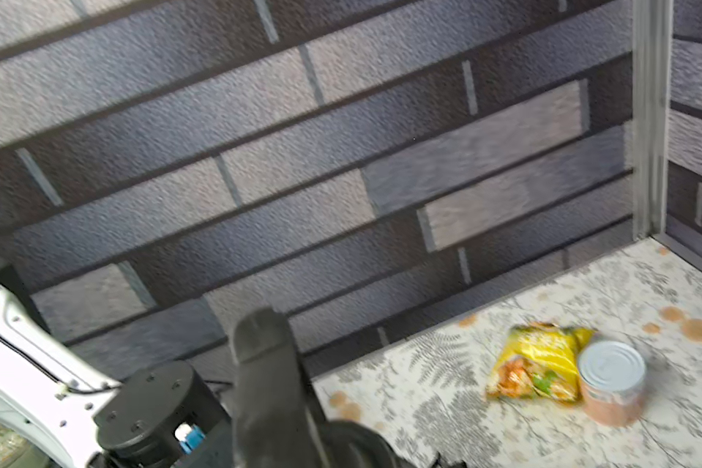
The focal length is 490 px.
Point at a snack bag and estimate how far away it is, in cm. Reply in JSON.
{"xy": [537, 363], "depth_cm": 63.7}
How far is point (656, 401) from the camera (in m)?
0.597
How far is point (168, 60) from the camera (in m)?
0.577
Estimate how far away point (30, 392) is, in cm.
35.7
